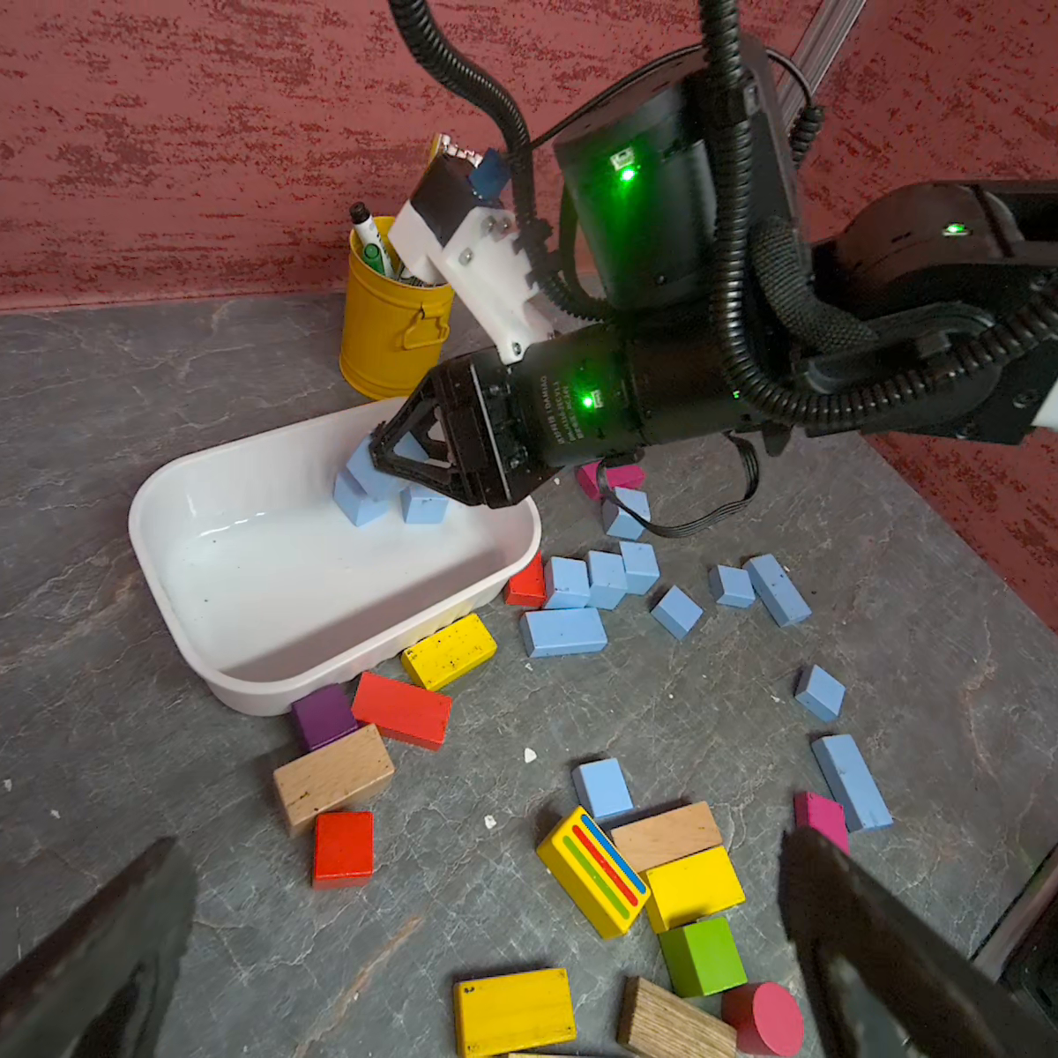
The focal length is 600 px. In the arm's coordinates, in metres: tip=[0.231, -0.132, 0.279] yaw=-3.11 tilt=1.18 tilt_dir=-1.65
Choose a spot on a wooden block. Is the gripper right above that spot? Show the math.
Wooden block: at (338, 777)
Where the gripper would land: (345, 991)
Offset right in the picture ≈ -0.020 m
Offset up in the picture ≈ 0.087 m
Picture right, in the arm's axes = (cos(yaw), sin(yaw)) = (cos(-3.11), sin(-3.11)) = (-1.000, -0.032)
Picture up, in the arm's axes = (-sin(yaw), cos(yaw)) = (0.032, -1.000)
Move = offset right × picture right + offset up × picture up = -0.020 × (-1.000, -0.032) + 0.087 × (0.032, -1.000) = (0.023, -0.086) m
Goal = tip + move = (0.231, -0.132) + (0.023, -0.086) = (0.254, -0.218) m
Length of the move = √(0.023² + (-0.086)²) = 0.089 m
Lined up (within 0.02 m)? 0.089 ≥ 0.02, so no
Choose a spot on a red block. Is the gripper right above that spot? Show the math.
Red block: at (408, 711)
Where the gripper would land: (345, 991)
Offset right in the picture ≈ 0.017 m
Offset up in the picture ≈ 0.133 m
Picture right, in the arm's axes = (cos(yaw), sin(yaw)) = (cos(-3.11), sin(-3.11)) = (-1.000, -0.032)
Picture up, in the arm's axes = (-sin(yaw), cos(yaw)) = (0.032, -1.000)
Move = offset right × picture right + offset up × picture up = 0.017 × (-1.000, -0.032) + 0.133 × (0.032, -1.000) = (-0.013, -0.134) m
Goal = tip + move = (0.231, -0.132) + (-0.013, -0.134) = (0.218, -0.266) m
Length of the move = √((-0.013)² + (-0.134)²) = 0.135 m
Lined up (within 0.02 m)? 0.135 ≥ 0.02, so no
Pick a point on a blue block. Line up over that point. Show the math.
Blue block: at (843, 765)
Where the gripper would land: (345, 991)
Offset right in the picture ≈ 0.340 m
Offset up in the picture ≈ 0.130 m
Picture right, in the arm's axes = (cos(yaw), sin(yaw)) = (cos(-3.11), sin(-3.11)) = (-1.000, -0.032)
Picture up, in the arm's axes = (-sin(yaw), cos(yaw)) = (0.032, -1.000)
Move = offset right × picture right + offset up × picture up = 0.340 × (-1.000, -0.032) + 0.130 × (0.032, -1.000) = (-0.336, -0.141) m
Goal = tip + move = (0.231, -0.132) + (-0.336, -0.141) = (-0.105, -0.273) m
Length of the move = √((-0.336)² + (-0.141)²) = 0.364 m
Lined up before the move (within 0.02 m)? 0.364 ≥ 0.02, so no
